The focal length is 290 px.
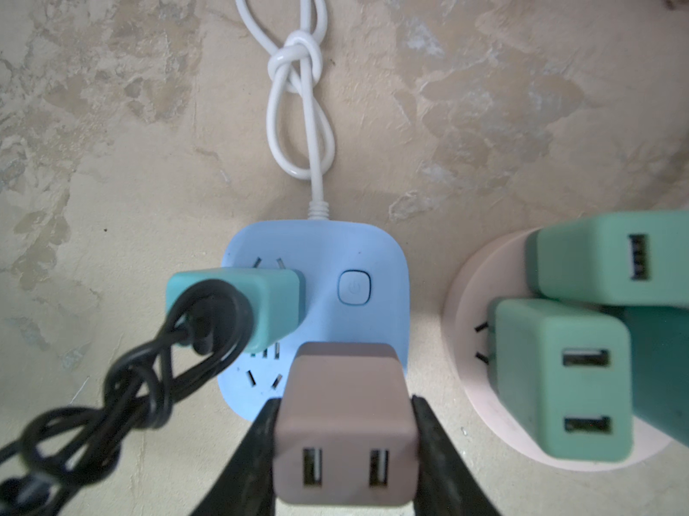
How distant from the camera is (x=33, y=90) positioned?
20.8 centimetres

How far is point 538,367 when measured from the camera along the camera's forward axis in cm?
8.8

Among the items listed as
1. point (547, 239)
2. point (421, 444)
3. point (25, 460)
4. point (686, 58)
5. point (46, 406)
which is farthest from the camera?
point (46, 406)

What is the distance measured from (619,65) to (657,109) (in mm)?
28

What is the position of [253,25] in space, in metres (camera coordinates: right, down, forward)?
(-0.055, -0.133, 0.176)

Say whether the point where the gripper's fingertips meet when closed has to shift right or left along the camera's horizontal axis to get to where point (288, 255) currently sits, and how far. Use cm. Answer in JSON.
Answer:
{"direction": "left", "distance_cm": 2.7}

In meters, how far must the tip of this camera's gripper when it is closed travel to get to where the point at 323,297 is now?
0.057

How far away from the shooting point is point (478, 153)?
16.0 centimetres

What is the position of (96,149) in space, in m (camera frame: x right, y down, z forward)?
(-0.171, -0.070, 0.199)

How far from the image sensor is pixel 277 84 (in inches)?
6.35

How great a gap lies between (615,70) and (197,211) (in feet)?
0.810

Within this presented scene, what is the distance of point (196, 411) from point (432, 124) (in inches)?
8.58

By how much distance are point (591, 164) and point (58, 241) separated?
33.6 centimetres

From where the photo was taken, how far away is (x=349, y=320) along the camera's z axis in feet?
0.458

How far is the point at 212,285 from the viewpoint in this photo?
0.080m

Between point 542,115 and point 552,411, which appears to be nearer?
point 552,411

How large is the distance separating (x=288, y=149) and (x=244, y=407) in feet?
0.450

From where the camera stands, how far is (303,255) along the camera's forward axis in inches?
5.66

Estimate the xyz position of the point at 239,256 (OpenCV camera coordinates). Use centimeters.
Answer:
(-5.4, -0.1, 14.9)

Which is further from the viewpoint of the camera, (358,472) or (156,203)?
(156,203)

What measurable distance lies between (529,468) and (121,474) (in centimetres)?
25.1

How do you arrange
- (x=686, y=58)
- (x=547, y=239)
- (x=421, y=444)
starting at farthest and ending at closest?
(x=686, y=58), (x=547, y=239), (x=421, y=444)

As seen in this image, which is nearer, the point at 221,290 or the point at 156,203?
the point at 221,290

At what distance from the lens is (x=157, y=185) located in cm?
19.1

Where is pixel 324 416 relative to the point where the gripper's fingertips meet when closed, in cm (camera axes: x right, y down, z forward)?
(-0.4, -1.0, -1.8)

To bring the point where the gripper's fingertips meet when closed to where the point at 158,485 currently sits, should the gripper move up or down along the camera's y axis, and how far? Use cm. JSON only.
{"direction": "down", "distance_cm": 8.9}

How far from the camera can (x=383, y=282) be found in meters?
0.138
